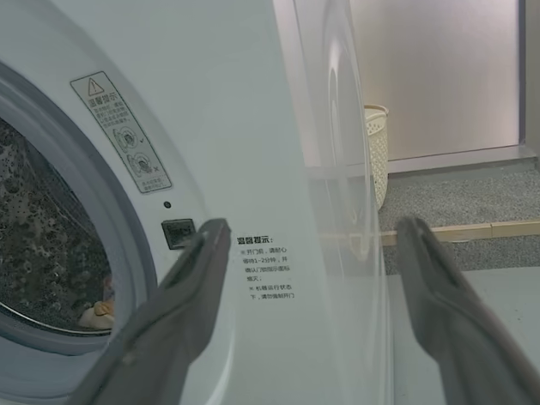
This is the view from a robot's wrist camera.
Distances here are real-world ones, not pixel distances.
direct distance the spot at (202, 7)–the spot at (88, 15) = 2.6 inches.
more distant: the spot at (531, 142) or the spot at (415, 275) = The spot at (531, 142).
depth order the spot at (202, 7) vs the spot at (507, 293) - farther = The spot at (507, 293).
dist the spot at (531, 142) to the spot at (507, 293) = 18.3 inches.
